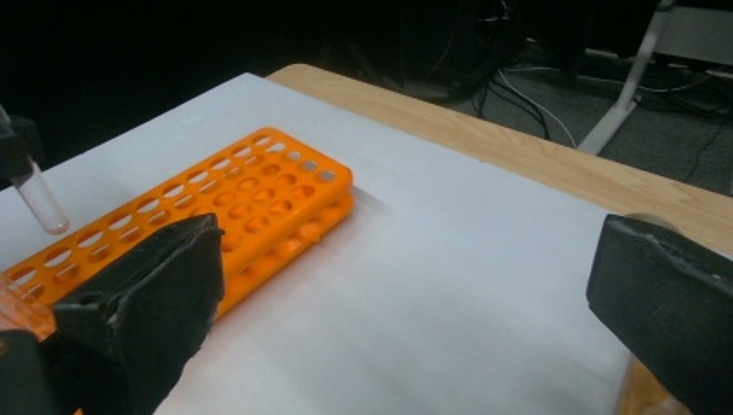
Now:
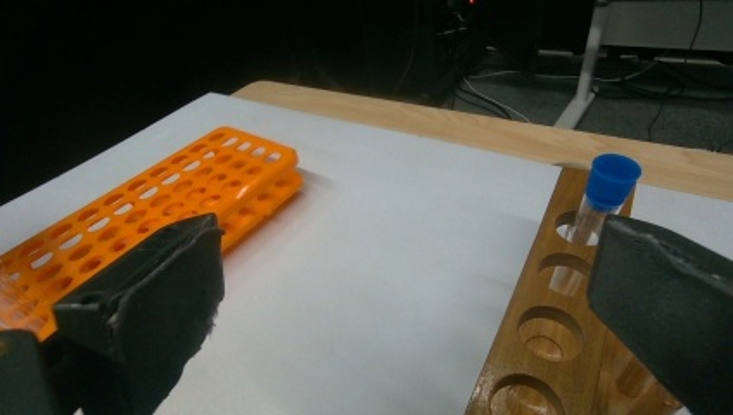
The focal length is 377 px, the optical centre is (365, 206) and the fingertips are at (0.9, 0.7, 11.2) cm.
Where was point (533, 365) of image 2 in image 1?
out of view
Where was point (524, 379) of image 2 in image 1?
out of view
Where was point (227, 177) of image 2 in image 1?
[275, 194]
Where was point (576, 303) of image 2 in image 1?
out of view
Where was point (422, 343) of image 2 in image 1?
out of view
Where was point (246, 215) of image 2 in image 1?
[293, 239]
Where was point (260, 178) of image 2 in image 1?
[313, 201]
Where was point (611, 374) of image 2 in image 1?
out of view
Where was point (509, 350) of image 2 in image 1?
out of view
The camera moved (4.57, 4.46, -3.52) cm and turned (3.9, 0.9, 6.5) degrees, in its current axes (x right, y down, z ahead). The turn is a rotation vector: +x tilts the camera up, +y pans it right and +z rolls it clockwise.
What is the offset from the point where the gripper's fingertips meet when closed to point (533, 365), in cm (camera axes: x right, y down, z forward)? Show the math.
In image 1: out of view, so can't triangulate
Depth ≈ 13.0 cm
Right of the camera = (x - centre x) · depth / focal length = (533 - 365) · 13.0 / 377 = 5.8 cm
Down from the camera = (y - centre y) · depth / focal length = (365 - 206) · 13.0 / 377 = 5.5 cm
Offset = (right, down, depth) - fingertips = (5.8, 5.5, 13.0) - (0.9, 0.7, 11.2) = (4.9, 4.8, 1.8) cm
Between the fingers? no
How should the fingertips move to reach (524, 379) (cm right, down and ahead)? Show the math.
In image 1: out of view, so can't triangulate
Depth ≈ 12.9 cm
Right of the camera = (x - centre x) · depth / focal length = (524 - 365) · 12.9 / 377 = 5.4 cm
Down from the camera = (y - centre y) · depth / focal length = (379 - 206) · 12.9 / 377 = 5.9 cm
Offset = (right, down, depth) - fingertips = (5.4, 5.9, 12.9) - (0.9, 0.7, 11.2) = (4.5, 5.2, 1.7) cm
Between the fingers? no
